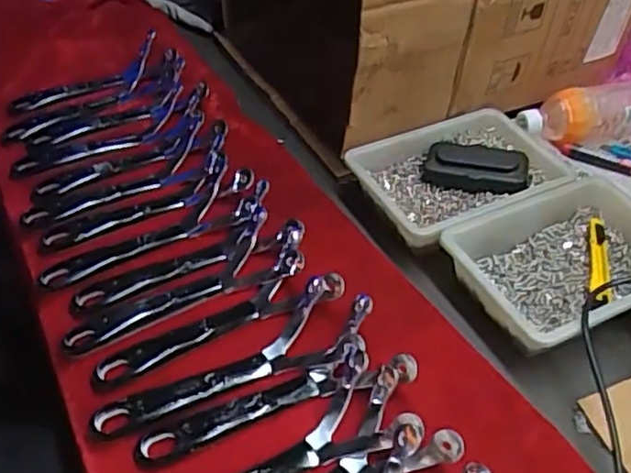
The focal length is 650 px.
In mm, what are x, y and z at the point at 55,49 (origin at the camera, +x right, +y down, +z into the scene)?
(-395, -283, 979)

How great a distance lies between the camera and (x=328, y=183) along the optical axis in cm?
72.9

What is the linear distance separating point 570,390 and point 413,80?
1.136 ft

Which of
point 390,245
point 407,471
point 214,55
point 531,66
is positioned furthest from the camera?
point 214,55

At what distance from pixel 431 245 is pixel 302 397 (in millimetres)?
203

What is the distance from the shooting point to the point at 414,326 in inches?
22.28

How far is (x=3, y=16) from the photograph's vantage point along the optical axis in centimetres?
98.8

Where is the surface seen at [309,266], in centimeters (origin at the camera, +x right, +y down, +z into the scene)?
(-0.6, 2.8, 61.9)

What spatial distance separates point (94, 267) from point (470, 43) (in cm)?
45.0

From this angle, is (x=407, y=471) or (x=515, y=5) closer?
(x=407, y=471)

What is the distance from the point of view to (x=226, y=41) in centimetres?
95.7

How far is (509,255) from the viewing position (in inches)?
25.57

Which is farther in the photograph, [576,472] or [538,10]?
[538,10]

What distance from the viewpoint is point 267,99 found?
0.86m

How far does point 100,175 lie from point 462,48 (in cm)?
42.1

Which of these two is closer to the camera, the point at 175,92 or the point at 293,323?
the point at 293,323

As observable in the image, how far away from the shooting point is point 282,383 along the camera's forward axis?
21.34 inches

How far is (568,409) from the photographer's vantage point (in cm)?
54.1

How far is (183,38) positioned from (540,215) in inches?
23.74

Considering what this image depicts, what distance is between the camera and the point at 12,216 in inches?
27.10

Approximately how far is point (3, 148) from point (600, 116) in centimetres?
70.7

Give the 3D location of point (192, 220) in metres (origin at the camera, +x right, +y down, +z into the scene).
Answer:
(-0.130, -0.017, 0.682)

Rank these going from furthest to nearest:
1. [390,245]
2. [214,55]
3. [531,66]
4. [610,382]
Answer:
[214,55] → [531,66] → [390,245] → [610,382]
